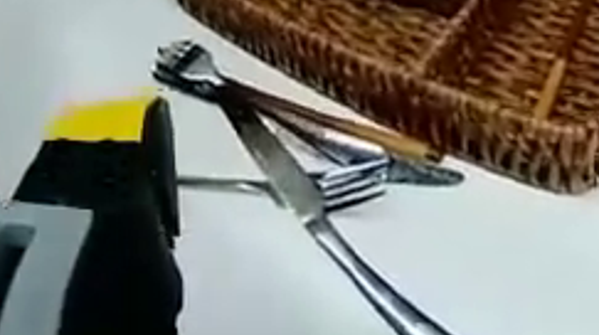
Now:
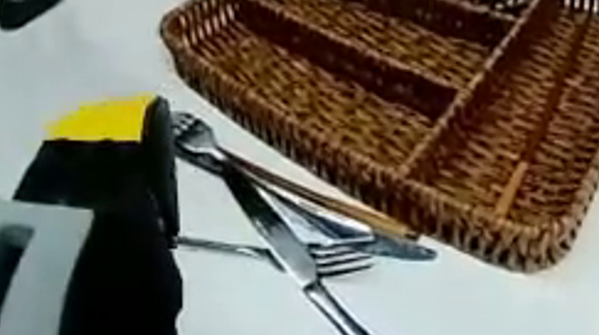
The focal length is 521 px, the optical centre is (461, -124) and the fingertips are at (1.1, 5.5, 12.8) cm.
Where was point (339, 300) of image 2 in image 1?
[349, 240]
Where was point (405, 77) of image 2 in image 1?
out of view
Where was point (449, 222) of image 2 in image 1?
[476, 135]
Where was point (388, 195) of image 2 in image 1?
[403, 106]
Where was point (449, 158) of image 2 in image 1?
[475, 63]
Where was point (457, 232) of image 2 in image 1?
[486, 146]
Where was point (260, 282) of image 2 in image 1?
[260, 219]
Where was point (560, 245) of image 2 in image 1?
out of view
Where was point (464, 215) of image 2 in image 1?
[493, 119]
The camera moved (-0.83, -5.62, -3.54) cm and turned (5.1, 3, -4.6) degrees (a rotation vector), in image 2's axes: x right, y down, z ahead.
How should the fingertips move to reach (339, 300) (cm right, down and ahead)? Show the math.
Match in image 1: (349, 240)
Lens distortion: too large to triangulate
Estimated depth ≈ 21.0 cm
Right of the camera ≈ -6.7 cm
Down from the camera ≈ 23.4 cm
From the fingertips = (right, down, depth) - fingertips = (-6.7, 23.4, 21.0) - (1.1, 5.5, 12.8) = (-7.8, 17.9, 8.2) cm
If I closed now, would that point be between the fingertips? no
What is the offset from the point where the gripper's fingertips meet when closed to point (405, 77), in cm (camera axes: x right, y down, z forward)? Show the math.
Match in image 1: out of view, so can't triangulate
Estimated depth ≈ 34.7 cm
Right of the camera ≈ -3.9 cm
Down from the camera ≈ 14.2 cm
From the fingertips = (right, down, depth) - fingertips = (-3.9, 14.2, 34.7) - (1.1, 5.5, 12.8) = (-5.0, 8.7, 21.9) cm
If I closed now, would that point be between the fingertips? no
